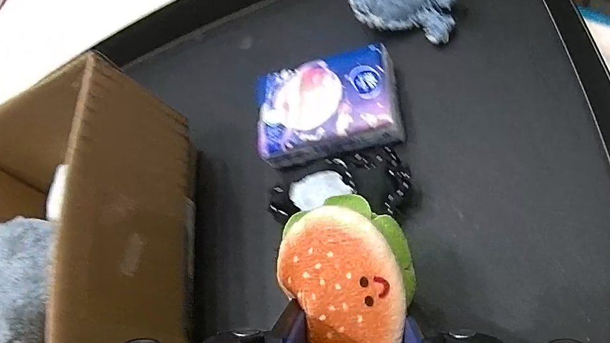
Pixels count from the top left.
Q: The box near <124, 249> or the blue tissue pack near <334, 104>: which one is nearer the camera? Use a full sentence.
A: Of the box near <124, 249> and the blue tissue pack near <334, 104>, nearest the camera position is the box.
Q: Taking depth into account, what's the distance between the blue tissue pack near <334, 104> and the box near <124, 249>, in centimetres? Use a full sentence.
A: distance from the blue tissue pack near <334, 104> to the box near <124, 249> is roughly 11.4 cm
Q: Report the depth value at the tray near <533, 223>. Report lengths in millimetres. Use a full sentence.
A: Seen from the camera, the tray near <533, 223> lies at a depth of 191 mm.
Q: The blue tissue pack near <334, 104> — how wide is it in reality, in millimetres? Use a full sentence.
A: The real width of the blue tissue pack near <334, 104> is roughly 68 mm.
